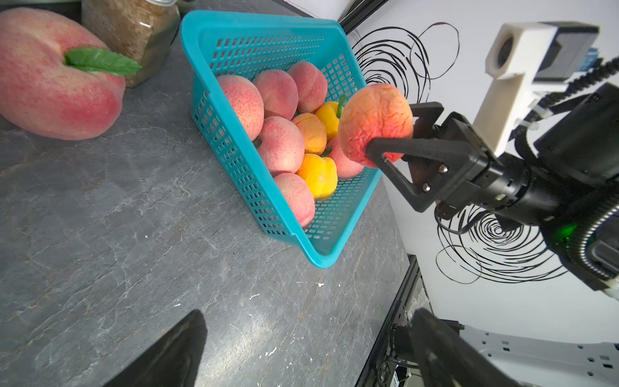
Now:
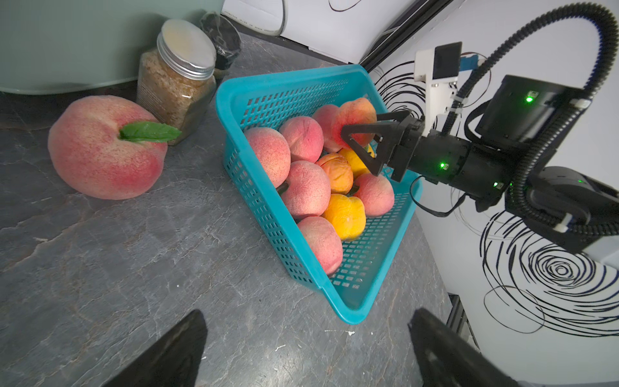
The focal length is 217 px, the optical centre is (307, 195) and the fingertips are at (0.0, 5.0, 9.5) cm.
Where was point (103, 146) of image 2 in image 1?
[45, 69]
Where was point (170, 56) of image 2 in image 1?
out of view
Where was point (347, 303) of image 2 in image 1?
[318, 251]
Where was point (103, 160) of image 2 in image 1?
[46, 86]
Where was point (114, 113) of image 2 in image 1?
[56, 32]
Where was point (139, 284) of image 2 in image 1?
[102, 233]
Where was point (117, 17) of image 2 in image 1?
out of view
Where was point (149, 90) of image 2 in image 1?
[98, 12]
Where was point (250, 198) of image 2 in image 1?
[221, 151]
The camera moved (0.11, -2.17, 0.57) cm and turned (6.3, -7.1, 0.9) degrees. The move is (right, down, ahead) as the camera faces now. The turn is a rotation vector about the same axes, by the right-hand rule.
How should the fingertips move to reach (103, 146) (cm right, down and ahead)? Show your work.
Match in image 1: (45, 69)
Lens distortion: small, but non-square pixels can throw off triangulation
Estimated depth ~ 15.8 cm
Right of the camera ~ -14.9 cm
Down from the camera ~ -3.4 cm
From the fingertips = (right, down, depth) - fingertips = (-14.9, -3.4, 15.8) - (0.0, 5.0, 9.5) = (-14.9, -8.4, 6.3) cm
Between the fingers? no
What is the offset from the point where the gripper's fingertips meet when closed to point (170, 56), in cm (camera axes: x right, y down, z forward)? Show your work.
Match in image 1: out of view, so can't triangulate
Estimated depth ~ 16.8 cm
Right of the camera ~ -10.6 cm
Down from the camera ~ -10.1 cm
From the fingertips = (right, down, depth) - fingertips = (-10.6, -10.1, 16.8) - (0.0, 5.0, 9.5) = (-10.6, -15.1, 7.3) cm
Between the fingers? no
